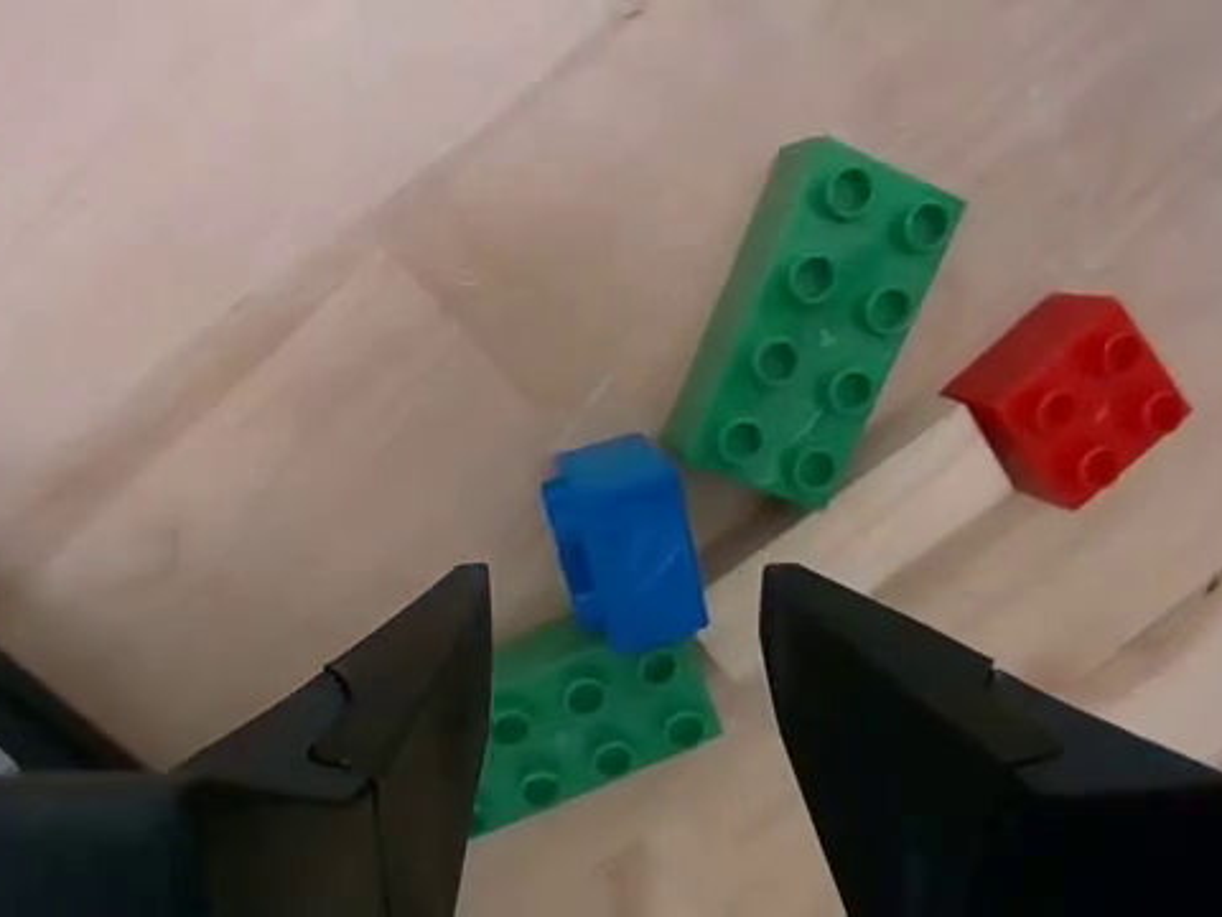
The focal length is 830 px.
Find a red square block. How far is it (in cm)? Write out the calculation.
Location: (1067, 396)
Edges: (1013, 326), (1127, 469)
Span in pixels = √((1127 − 1013)² + (469 − 326)²) = 183 px
Physical span ≈ 3.7 cm
Depth = focal length × physical span / span in pixels = 830 × 3.7 / 183 = 16.8 cm
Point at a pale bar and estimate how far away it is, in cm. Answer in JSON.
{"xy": [879, 510], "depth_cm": 17.0}
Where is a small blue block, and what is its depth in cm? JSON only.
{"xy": [627, 541], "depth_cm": 14.8}
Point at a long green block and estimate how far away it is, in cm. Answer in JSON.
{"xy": [818, 322], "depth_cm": 15.3}
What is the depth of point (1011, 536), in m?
0.190
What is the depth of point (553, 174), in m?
0.160
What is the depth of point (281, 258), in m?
0.158
